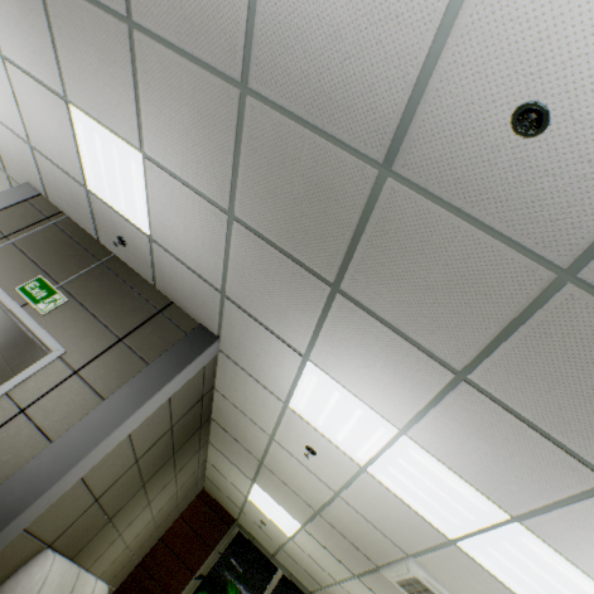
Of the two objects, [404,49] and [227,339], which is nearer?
[404,49]

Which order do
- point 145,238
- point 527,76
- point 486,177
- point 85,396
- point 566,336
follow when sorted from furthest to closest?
1. point 145,238
2. point 85,396
3. point 566,336
4. point 486,177
5. point 527,76

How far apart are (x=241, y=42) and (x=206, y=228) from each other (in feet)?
5.20

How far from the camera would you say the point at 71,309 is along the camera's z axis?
437cm

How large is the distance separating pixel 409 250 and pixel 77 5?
2907mm

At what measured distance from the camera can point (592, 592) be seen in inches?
121

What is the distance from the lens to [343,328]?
10.1 ft

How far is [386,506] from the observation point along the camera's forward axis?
14.2ft

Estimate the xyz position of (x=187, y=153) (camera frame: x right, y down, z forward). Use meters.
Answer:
(-0.82, -1.09, 2.99)

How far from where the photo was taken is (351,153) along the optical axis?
84.9 inches

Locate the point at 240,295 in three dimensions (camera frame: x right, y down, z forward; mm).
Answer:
(-513, -25, 3704)

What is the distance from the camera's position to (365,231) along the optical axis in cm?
240

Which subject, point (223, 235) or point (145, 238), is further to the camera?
point (145, 238)

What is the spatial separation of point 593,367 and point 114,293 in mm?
4393

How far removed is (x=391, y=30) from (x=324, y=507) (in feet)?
17.9

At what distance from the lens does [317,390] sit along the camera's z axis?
3.84 m

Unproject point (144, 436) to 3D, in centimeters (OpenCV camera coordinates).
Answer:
(-162, 147, 447)

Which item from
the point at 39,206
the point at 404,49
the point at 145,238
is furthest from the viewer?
the point at 39,206

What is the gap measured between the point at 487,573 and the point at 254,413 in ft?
9.23

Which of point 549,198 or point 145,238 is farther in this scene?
point 145,238

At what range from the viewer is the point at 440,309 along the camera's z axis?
240cm

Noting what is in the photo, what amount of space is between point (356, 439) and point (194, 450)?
3676 mm

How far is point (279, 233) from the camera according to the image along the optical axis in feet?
9.47
